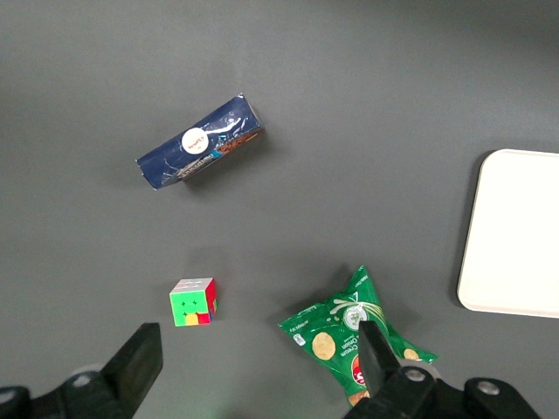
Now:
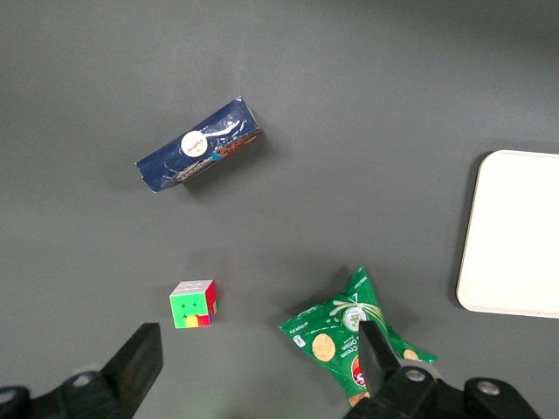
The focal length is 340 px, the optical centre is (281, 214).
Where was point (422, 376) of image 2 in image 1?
on the gripper
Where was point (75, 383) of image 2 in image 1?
on the gripper
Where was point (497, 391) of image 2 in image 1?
on the gripper
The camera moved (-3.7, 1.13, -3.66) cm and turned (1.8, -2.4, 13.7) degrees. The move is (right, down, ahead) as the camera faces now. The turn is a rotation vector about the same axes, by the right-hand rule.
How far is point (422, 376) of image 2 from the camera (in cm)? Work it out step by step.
Same point in image 1: it moves with the camera, so can't triangulate
Estimated depth ≈ 10.1 cm
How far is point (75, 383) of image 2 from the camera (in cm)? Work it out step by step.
Same point in image 1: it moves with the camera, so can't triangulate
Estimated depth ≈ 10.3 cm
